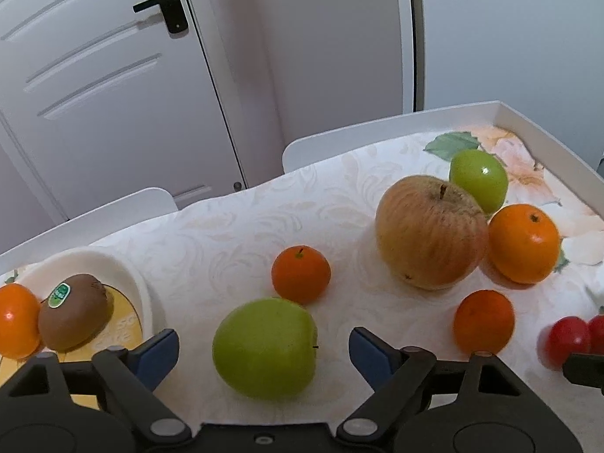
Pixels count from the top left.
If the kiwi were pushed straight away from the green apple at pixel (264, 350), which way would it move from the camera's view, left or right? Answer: left
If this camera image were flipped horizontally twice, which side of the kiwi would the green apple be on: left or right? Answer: right
